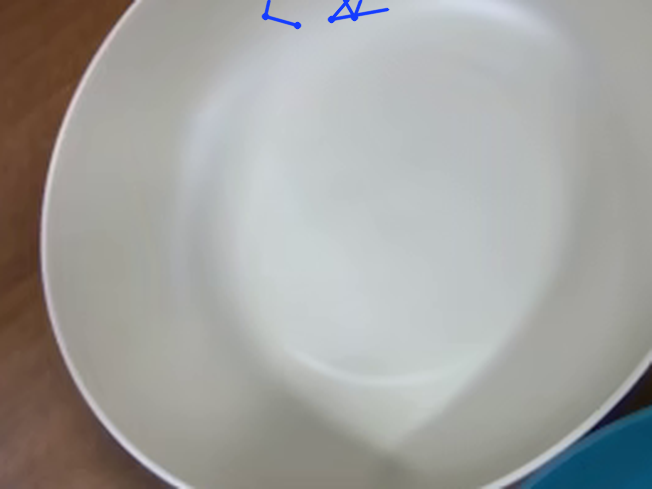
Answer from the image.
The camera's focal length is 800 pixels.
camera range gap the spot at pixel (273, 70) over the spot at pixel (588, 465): 116 millimeters
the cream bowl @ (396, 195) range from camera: 271 millimeters
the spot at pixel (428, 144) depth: 273 millimeters
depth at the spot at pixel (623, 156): 234 millimeters
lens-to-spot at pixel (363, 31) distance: 294 millimeters
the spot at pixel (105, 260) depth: 266 millimeters
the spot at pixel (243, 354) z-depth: 268 millimeters
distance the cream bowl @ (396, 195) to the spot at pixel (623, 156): 77 millimeters
